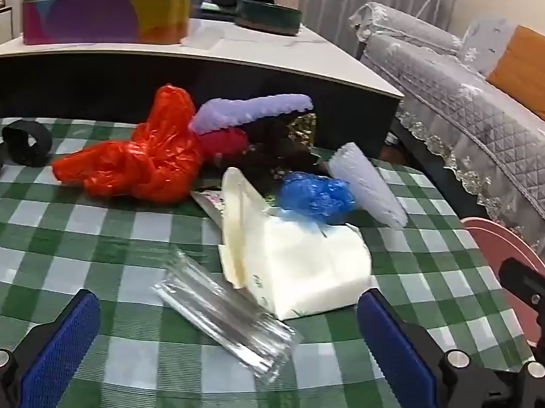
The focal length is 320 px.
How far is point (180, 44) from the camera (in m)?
0.370
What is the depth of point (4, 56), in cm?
31.8
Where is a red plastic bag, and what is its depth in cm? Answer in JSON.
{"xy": [158, 165], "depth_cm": 26.2}
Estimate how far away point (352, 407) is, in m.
0.158
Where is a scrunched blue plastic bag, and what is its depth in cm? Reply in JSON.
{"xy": [321, 198], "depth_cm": 23.1}
